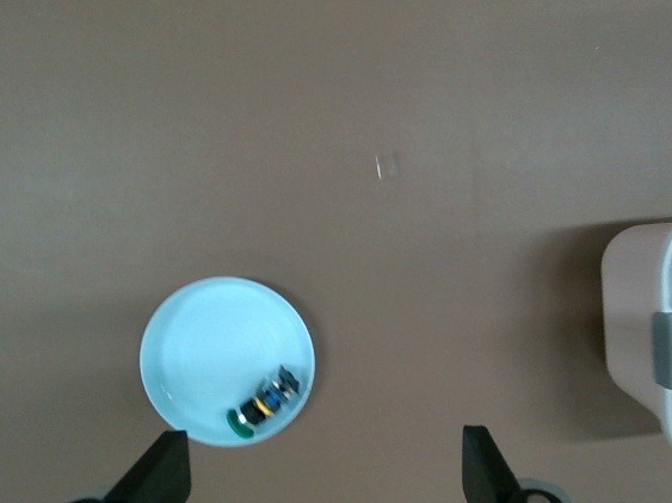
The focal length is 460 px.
The light blue plate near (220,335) is at a depth of 509 millimeters.
The lateral correction needed for the light blue plate is to the left.
